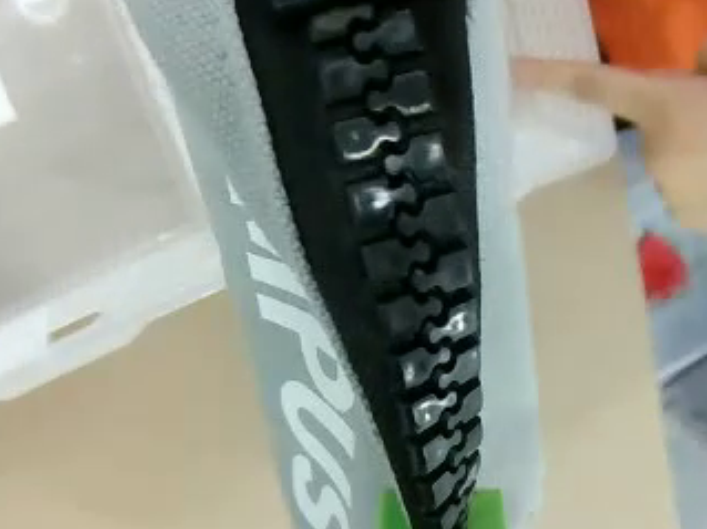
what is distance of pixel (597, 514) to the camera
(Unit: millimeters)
619mm
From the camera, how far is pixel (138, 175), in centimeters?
44.5cm
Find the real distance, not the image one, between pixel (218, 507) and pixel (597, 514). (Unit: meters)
0.309m
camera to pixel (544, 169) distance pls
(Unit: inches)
16.9in
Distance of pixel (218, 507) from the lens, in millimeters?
527mm
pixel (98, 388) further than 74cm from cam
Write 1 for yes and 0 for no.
0
